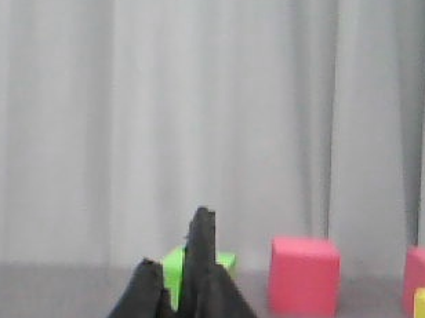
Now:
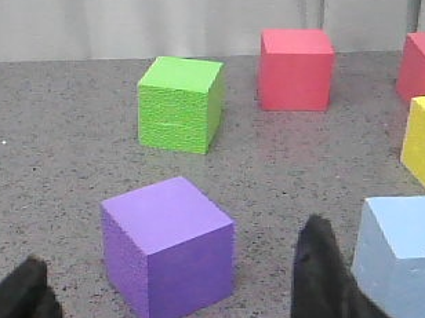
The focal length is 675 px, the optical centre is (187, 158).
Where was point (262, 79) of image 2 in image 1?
[273, 284]
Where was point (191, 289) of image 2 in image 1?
out of view
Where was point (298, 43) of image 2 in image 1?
[306, 249]
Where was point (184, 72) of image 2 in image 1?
hidden
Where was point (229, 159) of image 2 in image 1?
out of view
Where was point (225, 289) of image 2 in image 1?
out of view
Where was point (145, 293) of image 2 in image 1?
out of view
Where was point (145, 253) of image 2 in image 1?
out of view
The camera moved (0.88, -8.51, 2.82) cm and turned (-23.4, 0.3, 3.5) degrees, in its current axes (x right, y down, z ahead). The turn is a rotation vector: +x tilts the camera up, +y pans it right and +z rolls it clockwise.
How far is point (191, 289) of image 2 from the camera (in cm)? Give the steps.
Match in image 1: out of view, so can't triangulate
Estimated depth: about 40.5 cm
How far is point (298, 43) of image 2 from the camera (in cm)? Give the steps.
Match in image 1: (306, 249)
Lens distortion: small
Without the rotation = (306, 249) rotated by (23.4, -0.3, -3.5) degrees = (303, -40)
Disparity in y = -40 - 43 = -83 px
Pixels from centre = -40 - 158 = -198 px
Depth = (focal length * move down - pixels from centre * move ahead) / disparity = (675 * (-8.51) - (-198) * 2.82) / (-83) = (-5744.25 - (-558.36)) / (-83) = -5185.89 / (-83) = 62.5 cm
